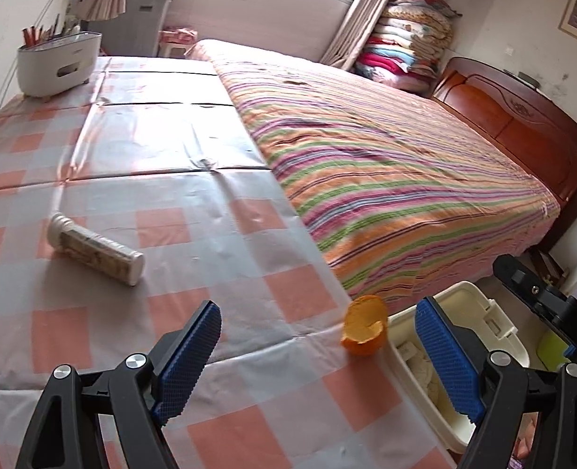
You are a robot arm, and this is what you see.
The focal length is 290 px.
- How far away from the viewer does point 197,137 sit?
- 43.7cm
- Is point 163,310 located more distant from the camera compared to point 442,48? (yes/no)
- no
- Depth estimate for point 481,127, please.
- 179.1cm
